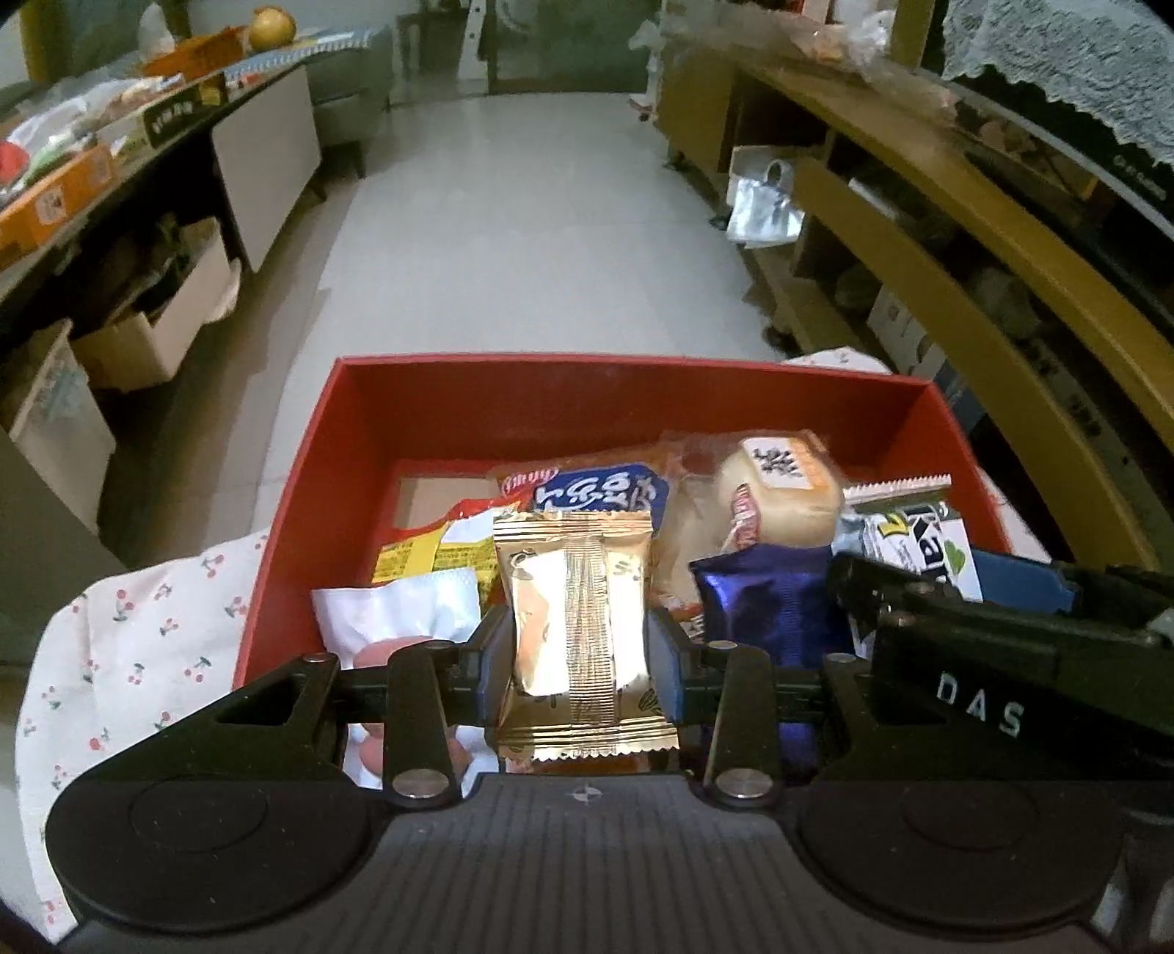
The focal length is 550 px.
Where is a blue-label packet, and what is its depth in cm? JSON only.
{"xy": [602, 492], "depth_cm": 22.2}
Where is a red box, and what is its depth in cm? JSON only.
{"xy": [456, 401], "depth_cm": 24.4}
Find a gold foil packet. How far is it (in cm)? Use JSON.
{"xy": [577, 624], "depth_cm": 15.4}
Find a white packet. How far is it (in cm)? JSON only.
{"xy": [404, 613], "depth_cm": 18.0}
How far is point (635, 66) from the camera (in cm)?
188.4
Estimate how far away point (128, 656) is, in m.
0.192
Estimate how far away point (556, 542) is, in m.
0.167
